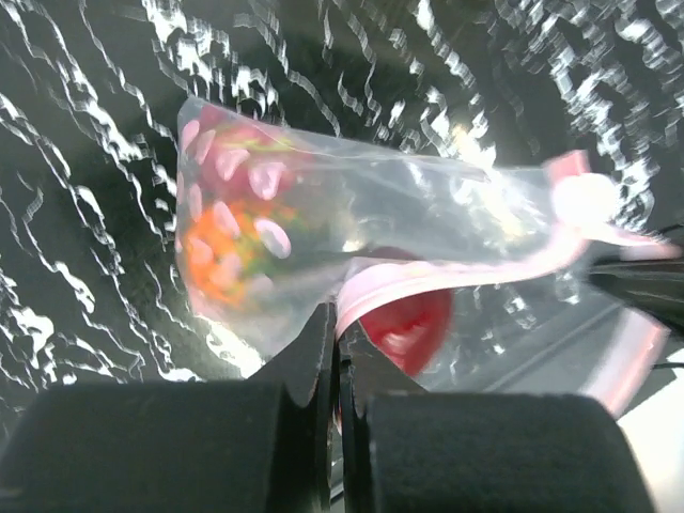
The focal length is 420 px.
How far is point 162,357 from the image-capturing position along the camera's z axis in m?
0.412

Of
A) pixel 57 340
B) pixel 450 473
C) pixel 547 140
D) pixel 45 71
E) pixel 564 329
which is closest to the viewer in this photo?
pixel 450 473

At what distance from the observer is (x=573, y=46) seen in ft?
1.456

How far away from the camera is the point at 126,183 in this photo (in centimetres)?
38.9

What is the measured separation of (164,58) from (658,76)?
1.731 feet

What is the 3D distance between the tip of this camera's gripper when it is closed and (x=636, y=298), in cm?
13.0

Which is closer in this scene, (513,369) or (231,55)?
(231,55)

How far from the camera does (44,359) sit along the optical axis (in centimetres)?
39.4

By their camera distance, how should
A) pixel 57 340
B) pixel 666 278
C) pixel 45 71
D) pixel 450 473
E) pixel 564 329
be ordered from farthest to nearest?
1. pixel 564 329
2. pixel 57 340
3. pixel 45 71
4. pixel 666 278
5. pixel 450 473

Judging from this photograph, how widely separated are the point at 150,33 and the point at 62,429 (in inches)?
17.27

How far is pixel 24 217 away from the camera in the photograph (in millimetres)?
378

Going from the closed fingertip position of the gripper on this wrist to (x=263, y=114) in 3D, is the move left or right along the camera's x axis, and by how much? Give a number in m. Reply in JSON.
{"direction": "left", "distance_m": 0.075}

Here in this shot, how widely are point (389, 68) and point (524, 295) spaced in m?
0.285

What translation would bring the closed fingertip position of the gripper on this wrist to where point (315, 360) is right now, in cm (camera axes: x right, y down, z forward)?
(-0.4, 0.3, -5.7)

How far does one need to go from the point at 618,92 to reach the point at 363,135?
11.58 inches

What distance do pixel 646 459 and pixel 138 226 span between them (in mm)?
657

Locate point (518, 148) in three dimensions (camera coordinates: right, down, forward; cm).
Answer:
(18.9, -12.1, 44.7)

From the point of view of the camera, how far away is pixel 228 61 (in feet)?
1.282

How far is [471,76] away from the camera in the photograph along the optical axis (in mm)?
430

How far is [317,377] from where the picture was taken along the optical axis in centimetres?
8.3

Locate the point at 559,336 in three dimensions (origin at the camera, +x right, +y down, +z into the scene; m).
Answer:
(0.252, 0.088, 0.483)

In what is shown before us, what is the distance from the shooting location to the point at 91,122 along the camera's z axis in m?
0.378

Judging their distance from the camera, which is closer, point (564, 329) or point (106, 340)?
point (106, 340)

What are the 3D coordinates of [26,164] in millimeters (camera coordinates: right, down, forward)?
(-288, -87, 374)

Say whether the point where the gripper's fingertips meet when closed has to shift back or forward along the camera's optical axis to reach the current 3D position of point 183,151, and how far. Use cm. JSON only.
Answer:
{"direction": "forward", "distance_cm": 24.3}

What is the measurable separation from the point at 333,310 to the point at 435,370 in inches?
14.08
